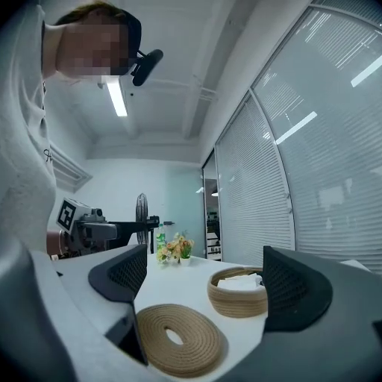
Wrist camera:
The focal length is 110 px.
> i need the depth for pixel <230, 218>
1.38 m
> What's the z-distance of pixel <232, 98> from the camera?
1.24 m
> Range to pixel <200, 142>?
2.85 m
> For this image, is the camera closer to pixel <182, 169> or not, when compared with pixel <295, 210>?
nope
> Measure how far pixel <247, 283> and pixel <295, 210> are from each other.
0.59 m
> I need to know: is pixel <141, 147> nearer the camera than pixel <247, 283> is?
nope
